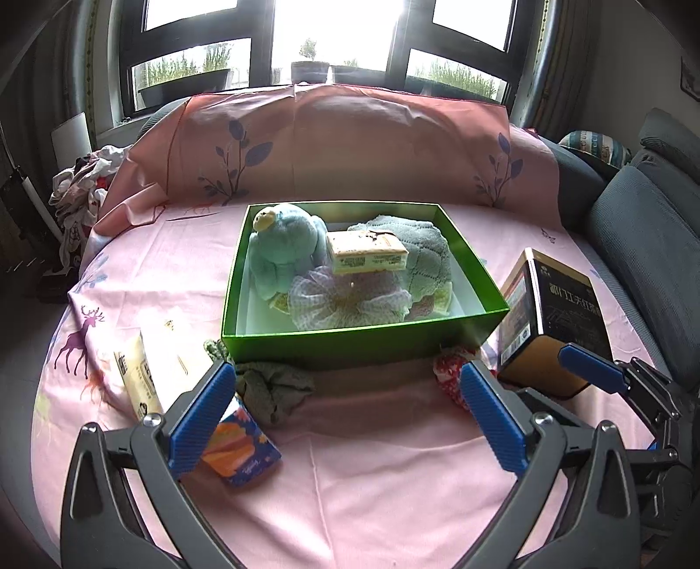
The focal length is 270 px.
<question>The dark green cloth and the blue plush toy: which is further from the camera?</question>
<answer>The blue plush toy is the more distant one.</answer>
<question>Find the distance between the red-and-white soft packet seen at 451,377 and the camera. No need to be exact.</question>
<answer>Roughly 22 centimeters from the viewpoint.</answer>
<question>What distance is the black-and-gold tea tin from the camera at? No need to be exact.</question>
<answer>The camera is 20 centimeters from the black-and-gold tea tin.</answer>
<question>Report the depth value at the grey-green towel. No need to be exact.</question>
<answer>Maybe 31 centimeters.</answer>
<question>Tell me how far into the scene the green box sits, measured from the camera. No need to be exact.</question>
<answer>I'd say 22 centimeters.</answer>
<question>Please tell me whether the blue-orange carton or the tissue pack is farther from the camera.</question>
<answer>My answer is the tissue pack.</answer>
